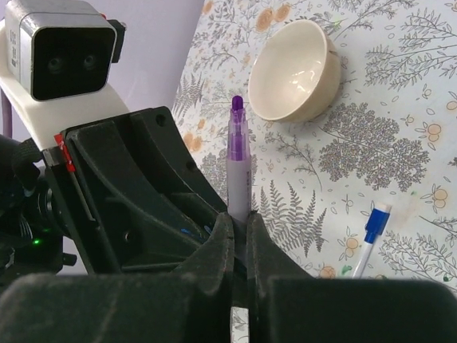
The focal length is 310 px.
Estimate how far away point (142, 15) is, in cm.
65.2
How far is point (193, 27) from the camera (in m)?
0.721
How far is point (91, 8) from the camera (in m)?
0.158
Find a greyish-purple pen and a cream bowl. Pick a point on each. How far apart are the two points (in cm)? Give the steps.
Greyish-purple pen: at (239, 151), depth: about 12.7 cm
Cream bowl: at (296, 73), depth: about 39.4 cm
Difference across the image: about 14.0 cm
Depth difference = 39.4 - 12.7 = 26.7 cm
Straight-line distance = sqrt(difference across the image^2 + depth difference^2) = sqrt(14.0^2 + 26.7^2) = 30.1 cm
